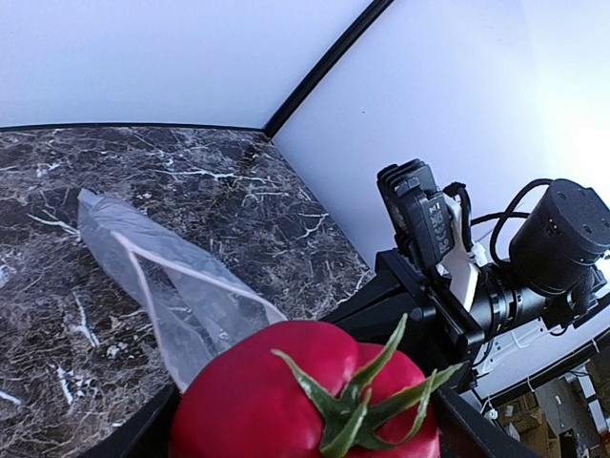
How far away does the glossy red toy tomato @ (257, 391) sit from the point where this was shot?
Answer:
I'd say 2.8 in.
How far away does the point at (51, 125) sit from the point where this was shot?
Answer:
I'd say 16.4 in.
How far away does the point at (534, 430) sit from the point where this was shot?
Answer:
I'd say 84.5 in.
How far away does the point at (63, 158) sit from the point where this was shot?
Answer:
I'd say 15.8 in.
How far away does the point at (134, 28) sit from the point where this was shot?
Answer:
I'd say 16.1 in.
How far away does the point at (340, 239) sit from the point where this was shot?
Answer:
I'd say 30.7 in.
